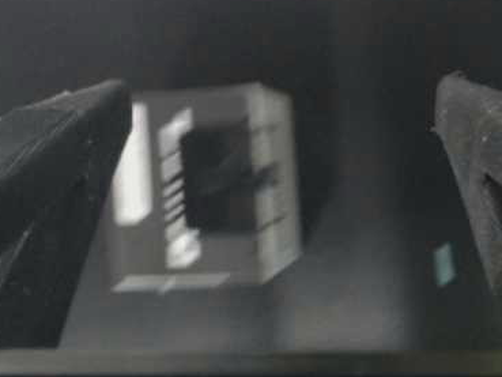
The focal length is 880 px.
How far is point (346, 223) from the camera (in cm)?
30.8
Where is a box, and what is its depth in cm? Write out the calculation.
Position in the image: (202, 215)
Edge pixels: (191, 90), (207, 287)
Size in the image = sqrt((207 - 191)^2 + (287 - 90)^2) = 198 px
Actual size: about 5.9 cm
Distance = focal length * actual size / size in the image = 880 * 5.9 / 198 = 26.2 cm
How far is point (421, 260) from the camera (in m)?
0.302
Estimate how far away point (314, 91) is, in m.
0.315
